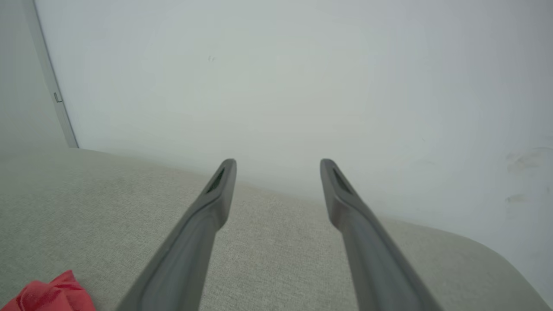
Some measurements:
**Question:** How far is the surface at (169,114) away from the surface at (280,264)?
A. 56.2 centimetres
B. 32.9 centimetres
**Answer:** A

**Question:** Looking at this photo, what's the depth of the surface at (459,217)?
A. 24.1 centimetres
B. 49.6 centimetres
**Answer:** B

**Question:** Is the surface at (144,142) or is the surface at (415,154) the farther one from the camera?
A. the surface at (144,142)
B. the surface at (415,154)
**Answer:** A

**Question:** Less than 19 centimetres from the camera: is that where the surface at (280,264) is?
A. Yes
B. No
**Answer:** B

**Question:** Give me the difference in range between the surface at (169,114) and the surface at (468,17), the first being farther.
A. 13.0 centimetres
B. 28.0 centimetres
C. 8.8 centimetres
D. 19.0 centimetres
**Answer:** B

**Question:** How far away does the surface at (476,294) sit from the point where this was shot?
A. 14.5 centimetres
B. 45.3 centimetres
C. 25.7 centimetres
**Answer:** C

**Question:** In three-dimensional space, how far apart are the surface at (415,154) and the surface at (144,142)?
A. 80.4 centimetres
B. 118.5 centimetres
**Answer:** A

